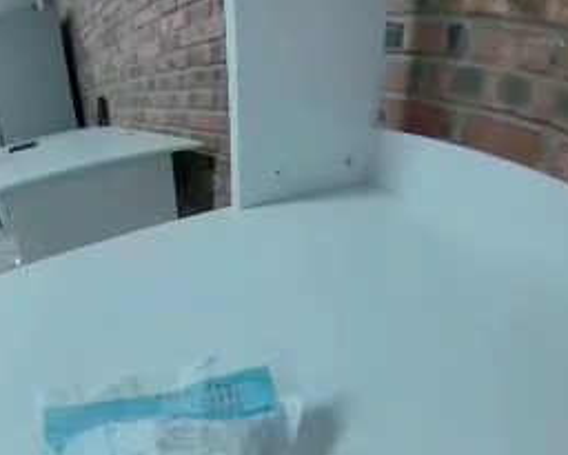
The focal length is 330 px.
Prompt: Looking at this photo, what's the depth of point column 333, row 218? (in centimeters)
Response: 37.6 centimeters from the camera.

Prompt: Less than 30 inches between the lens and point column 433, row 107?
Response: yes

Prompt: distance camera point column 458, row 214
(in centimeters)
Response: It's 42.5 centimeters away.

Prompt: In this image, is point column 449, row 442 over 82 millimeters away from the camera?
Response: yes

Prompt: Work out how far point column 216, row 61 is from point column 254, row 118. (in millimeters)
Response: Roughly 603 millimeters in a straight line.

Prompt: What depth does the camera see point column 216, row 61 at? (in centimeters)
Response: Close to 85.9 centimeters.

